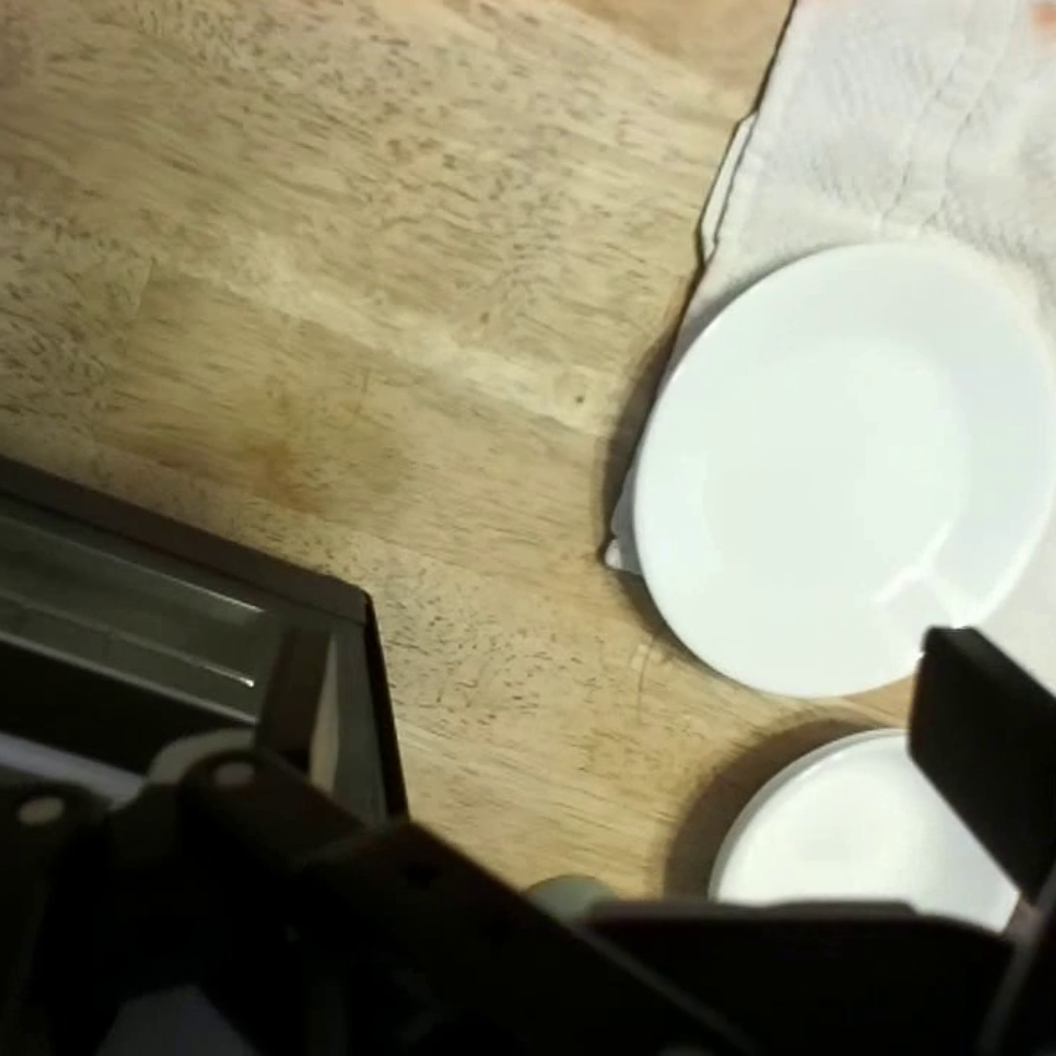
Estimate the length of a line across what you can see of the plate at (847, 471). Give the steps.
Real span ≈ 17.9 cm
Edges: (658, 606), (1035, 328)
Span in pixels = √((1035 - 658)² + (606 - 328)²) = 468 px
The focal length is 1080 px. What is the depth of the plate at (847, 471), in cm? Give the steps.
Distance = focal length · real span / span in pixels = 1080 · 17.9 / 468 = 41.3 cm
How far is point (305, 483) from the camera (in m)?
0.39
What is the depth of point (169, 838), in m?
0.11
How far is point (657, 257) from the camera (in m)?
0.38
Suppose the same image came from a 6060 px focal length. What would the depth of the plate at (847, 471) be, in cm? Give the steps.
Distance = focal length · real span / span in pixels = 6060 · 17.9 / 468 = 231.8 cm
